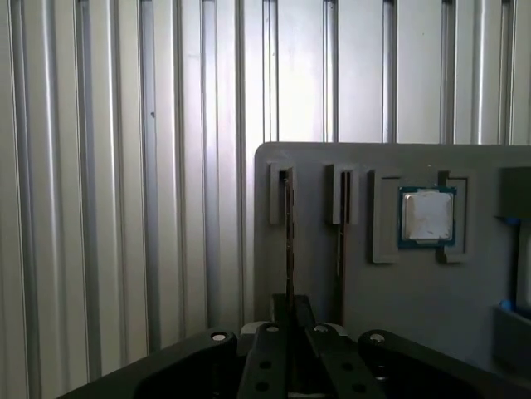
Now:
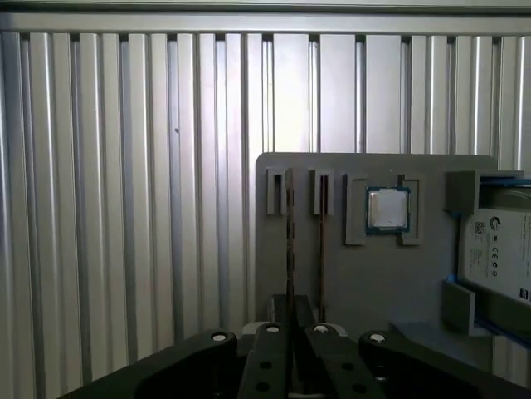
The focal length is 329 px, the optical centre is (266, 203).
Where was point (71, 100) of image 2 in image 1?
[15, 73]
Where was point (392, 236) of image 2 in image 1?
[430, 250]
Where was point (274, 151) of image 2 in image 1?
[278, 140]
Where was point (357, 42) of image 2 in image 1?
[385, 3]
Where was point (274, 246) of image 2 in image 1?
[278, 263]
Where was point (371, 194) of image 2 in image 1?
[406, 196]
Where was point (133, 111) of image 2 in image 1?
[96, 88]
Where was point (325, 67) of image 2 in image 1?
[344, 33]
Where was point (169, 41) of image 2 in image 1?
[142, 0]
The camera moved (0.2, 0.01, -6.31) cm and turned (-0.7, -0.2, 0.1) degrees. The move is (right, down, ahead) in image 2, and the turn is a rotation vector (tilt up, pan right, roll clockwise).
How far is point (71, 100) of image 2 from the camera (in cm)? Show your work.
Same point in image 1: (15, 73)
Lens distortion: small
Corrected for the turn = (15, 73) rotated by (0.7, 0.2, -0.1) degrees = (15, 69)
Parallax in x = 15 - 71 = -56 px
Pixels from centre = 15 - 266 = -251 px
Depth = (focal length · move right - pixels from centre · move ahead) / parallax = (329 · 0.2 - (-251) · (-6.31)) / (-56) = (65.8 - 1583.81) / (-56) = -1518.01 / (-56) = 27.1 cm
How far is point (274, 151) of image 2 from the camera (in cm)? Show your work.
Same point in image 1: (278, 140)
Lens distortion: small
Corrected for the turn = (278, 140) rotated by (0.7, 0.2, -0.1) degrees = (279, 136)
Parallax in y = 136 - 151 = -15 px
Pixels from centre = 136 - 203 = -67 px
Depth = (focal length · move down - pixels from centre · move ahead) / parallax = (329 · 0.01 - (-67) · (-6.31)) / (-15) = (3.29 - 422.77) / (-15) = -419.48 / (-15) = 28.0 cm
